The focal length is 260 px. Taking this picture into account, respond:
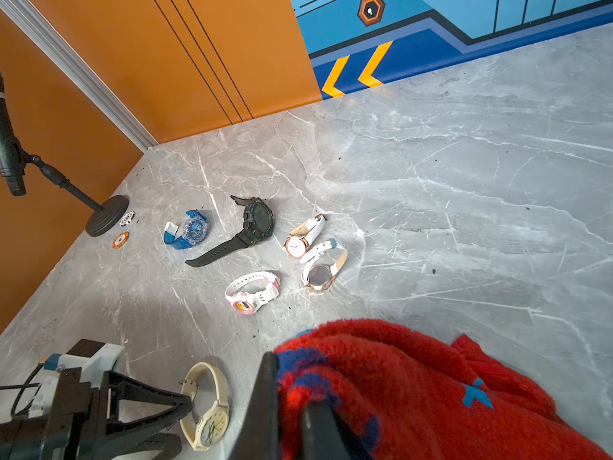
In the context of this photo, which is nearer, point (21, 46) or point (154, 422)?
point (154, 422)

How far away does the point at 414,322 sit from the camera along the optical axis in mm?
249

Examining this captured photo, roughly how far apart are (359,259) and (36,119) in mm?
829

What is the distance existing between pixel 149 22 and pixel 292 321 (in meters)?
0.668

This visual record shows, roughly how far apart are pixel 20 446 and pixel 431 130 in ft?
1.665

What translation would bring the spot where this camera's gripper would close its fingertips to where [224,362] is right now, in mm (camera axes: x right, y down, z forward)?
(-95, 94, 205)

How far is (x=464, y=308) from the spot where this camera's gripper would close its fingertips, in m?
0.205

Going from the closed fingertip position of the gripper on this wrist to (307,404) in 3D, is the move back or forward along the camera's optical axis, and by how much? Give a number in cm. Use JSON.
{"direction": "back", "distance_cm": 2.3}

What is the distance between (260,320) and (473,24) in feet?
1.815

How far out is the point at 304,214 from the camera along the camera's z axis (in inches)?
15.14

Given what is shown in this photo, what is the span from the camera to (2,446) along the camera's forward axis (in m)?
0.169

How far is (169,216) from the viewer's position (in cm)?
53.2

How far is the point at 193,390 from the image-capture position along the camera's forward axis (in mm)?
294

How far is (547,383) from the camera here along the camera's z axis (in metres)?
0.193

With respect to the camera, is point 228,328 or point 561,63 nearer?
point 228,328

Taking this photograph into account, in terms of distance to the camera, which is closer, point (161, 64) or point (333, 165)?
point (333, 165)

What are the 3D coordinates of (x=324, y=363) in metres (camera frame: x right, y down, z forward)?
(0.006, 0.039, 0.083)

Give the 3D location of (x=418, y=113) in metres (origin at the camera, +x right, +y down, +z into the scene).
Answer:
(0.179, -0.175, 0.413)

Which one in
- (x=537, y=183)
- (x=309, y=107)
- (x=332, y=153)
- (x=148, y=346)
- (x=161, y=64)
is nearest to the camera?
(x=537, y=183)

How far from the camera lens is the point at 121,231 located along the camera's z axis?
0.576m

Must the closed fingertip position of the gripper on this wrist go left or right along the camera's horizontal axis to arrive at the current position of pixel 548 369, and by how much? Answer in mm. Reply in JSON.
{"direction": "right", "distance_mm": 182}

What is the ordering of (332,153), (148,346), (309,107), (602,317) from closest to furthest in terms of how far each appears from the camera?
1. (602,317)
2. (148,346)
3. (332,153)
4. (309,107)

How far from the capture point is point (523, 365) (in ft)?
0.669

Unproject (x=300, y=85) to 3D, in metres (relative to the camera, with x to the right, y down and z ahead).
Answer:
(-0.014, -0.309, 0.583)

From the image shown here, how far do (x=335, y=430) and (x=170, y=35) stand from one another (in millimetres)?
743

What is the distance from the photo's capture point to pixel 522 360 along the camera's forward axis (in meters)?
0.206

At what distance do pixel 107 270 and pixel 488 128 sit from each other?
2.259 feet
